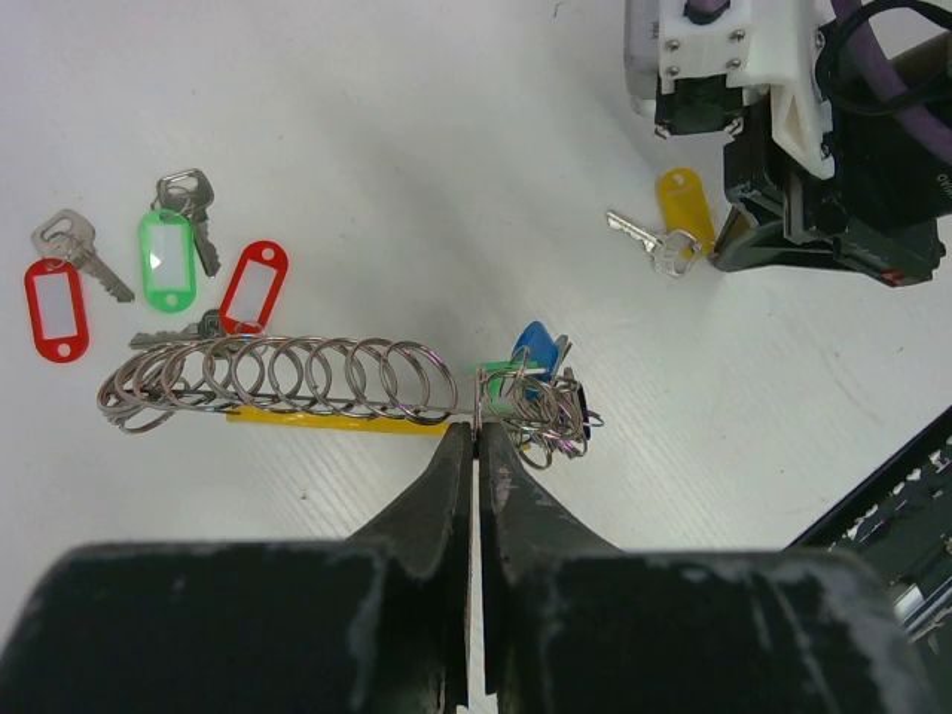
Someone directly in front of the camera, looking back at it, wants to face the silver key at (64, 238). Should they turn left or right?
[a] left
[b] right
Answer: b
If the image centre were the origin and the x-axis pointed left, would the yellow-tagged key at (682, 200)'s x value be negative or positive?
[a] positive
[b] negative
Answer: b
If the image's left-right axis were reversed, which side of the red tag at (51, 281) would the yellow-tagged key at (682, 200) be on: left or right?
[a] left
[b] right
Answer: a
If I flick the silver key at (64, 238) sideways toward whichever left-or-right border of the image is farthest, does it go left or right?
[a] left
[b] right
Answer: b
